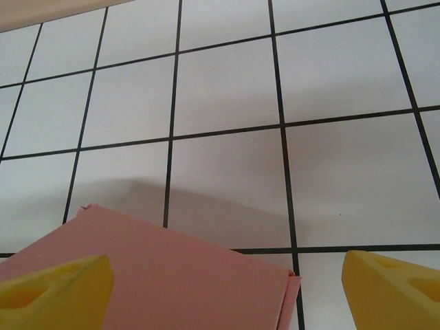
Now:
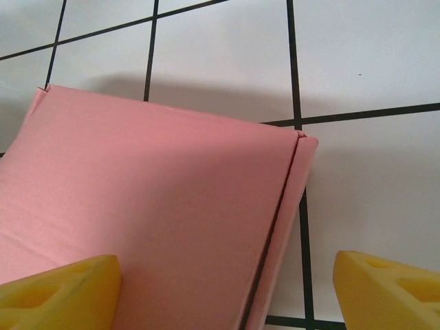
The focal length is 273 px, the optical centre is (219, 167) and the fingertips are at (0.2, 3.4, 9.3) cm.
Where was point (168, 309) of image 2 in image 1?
out of view
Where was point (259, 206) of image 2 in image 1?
out of view
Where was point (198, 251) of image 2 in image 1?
out of view
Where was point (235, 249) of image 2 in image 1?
out of view
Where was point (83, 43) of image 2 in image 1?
[106, 151]
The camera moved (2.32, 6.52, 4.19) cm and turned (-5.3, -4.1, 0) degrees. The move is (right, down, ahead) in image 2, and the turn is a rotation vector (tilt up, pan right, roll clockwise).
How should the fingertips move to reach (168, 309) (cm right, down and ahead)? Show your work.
Same point in image 1: out of view, so can't triangulate
Estimated depth: about 9.0 cm
Right of the camera = (x - centre x) * depth / focal length = (168 - 219) * 9.0 / 273 = -1.7 cm
Down from the camera = (y - centre y) * depth / focal length = (309 - 167) * 9.0 / 273 = 4.7 cm
From the fingertips = (right, down, depth) - fingertips = (-1.7, 4.7, 9.0) - (0.2, 3.4, 9.3) = (-1.9, 1.3, -0.3) cm
Between the fingers? yes
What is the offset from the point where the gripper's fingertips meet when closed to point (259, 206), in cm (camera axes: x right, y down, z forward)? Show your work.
Same point in image 1: out of view, so can't triangulate
Estimated depth: about 9.7 cm
Right of the camera = (x - centre x) * depth / focal length = (259 - 219) * 9.7 / 273 = 1.4 cm
Down from the camera = (y - centre y) * depth / focal length = (206 - 167) * 9.7 / 273 = 1.4 cm
From the fingertips = (right, down, depth) - fingertips = (1.4, 1.4, 9.7) - (0.2, 3.4, 9.3) = (1.2, -2.0, 0.4) cm
Between the fingers? maybe
